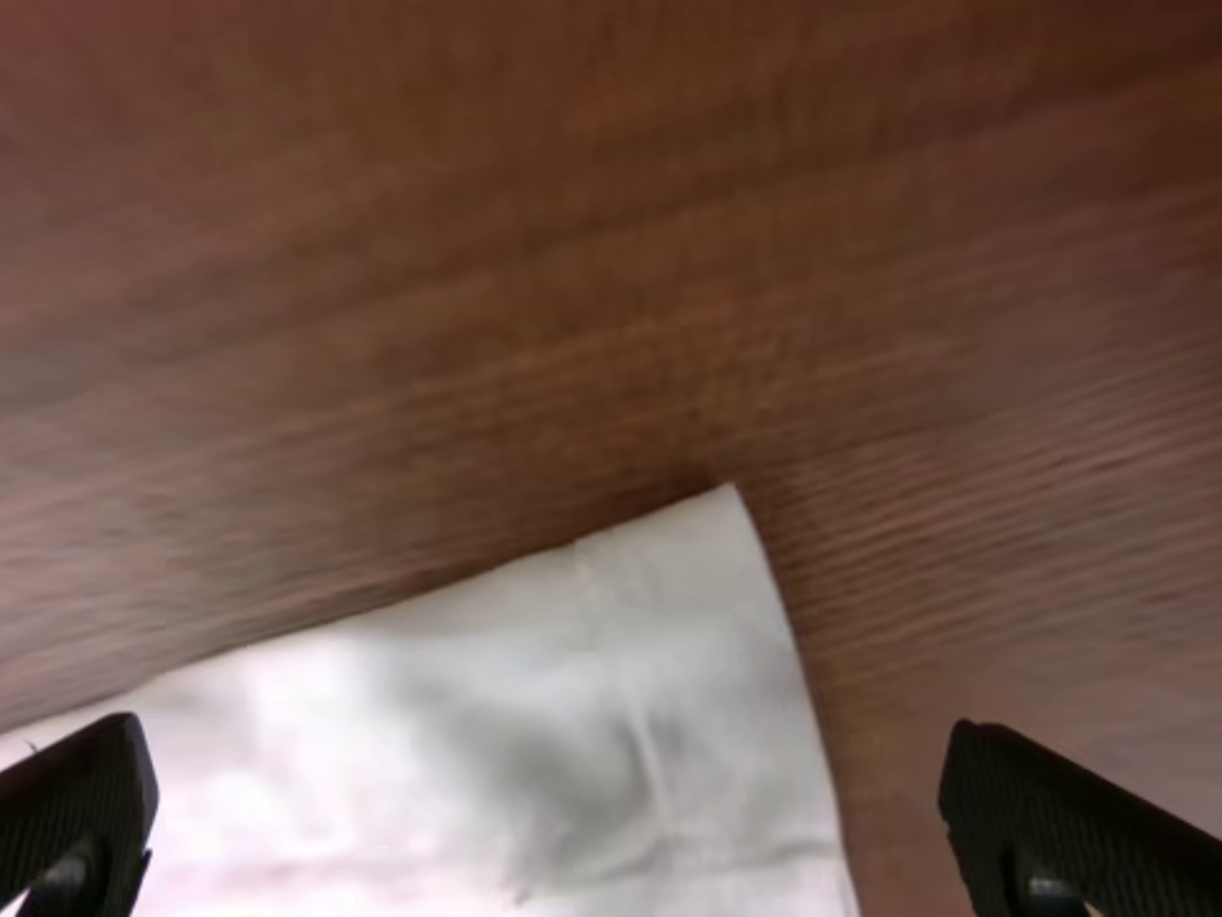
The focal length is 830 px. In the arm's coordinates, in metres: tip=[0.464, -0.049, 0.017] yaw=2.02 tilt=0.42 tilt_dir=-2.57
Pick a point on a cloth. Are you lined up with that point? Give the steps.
Cloth: at (525, 747)
Going straight down, the gripper lands at: (575, 683)
Gap right in the picture ≈ -0.007 m
Gap up in the picture ≈ -0.011 m
Picture right, in the arm's axes = (cos(yaw), sin(yaw)) = (cos(2.02), sin(2.02)) = (-0.434, 0.901)
Picture up, in the arm's axes = (-sin(yaw), cos(yaw)) = (-0.901, -0.434)
Move = gap right × picture right + gap up × picture up = -0.007 × (-0.434, 0.901) + (-0.011) × (-0.901, -0.434) = (0.013, -0.002) m
New position = tip + move = (0.464, -0.049) + (0.013, -0.002) = (0.477, -0.051) m
Distance to move = √(0.013² + (-0.002)²) = 0.013 m
Lined up (within 0.02 m)? 0.013 < 0.02, so yes
